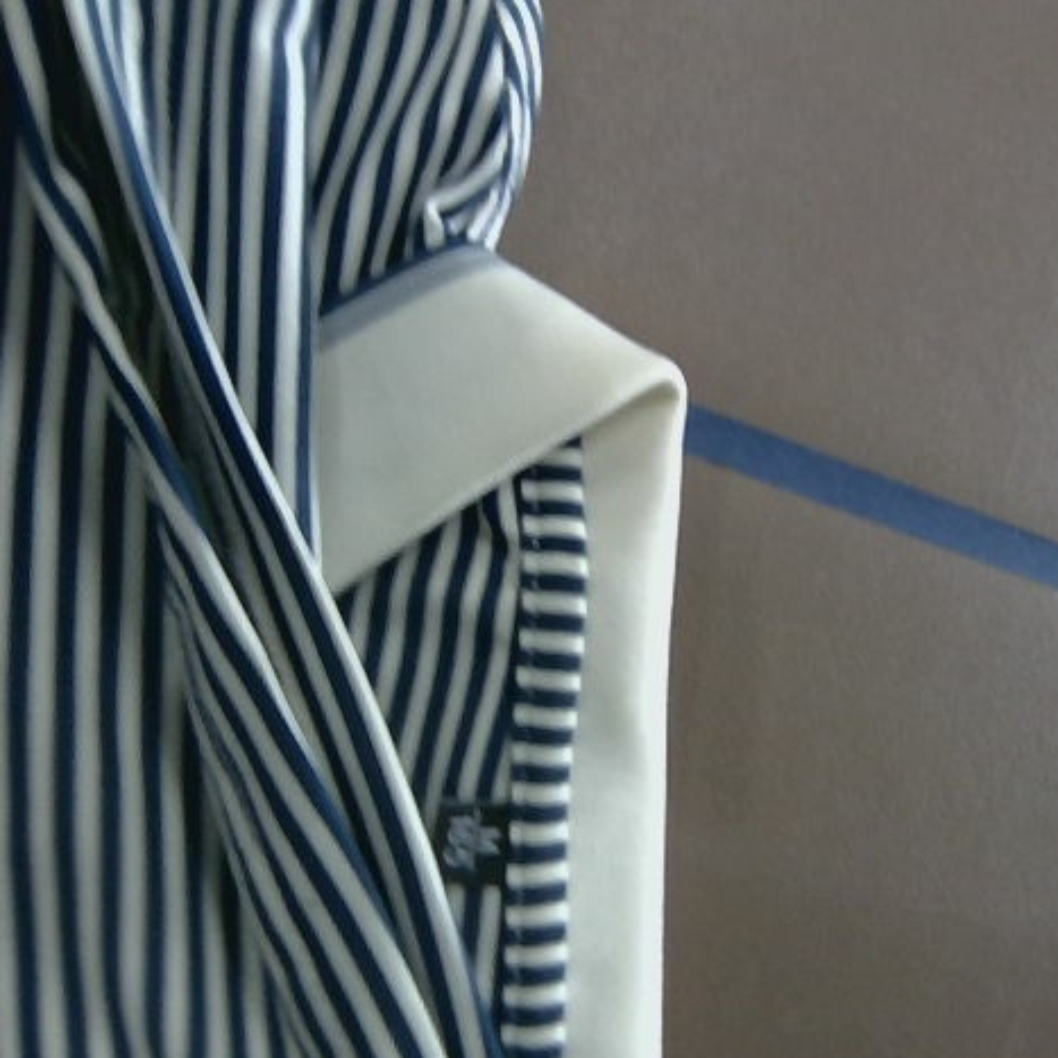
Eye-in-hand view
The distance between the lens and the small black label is 7 in.
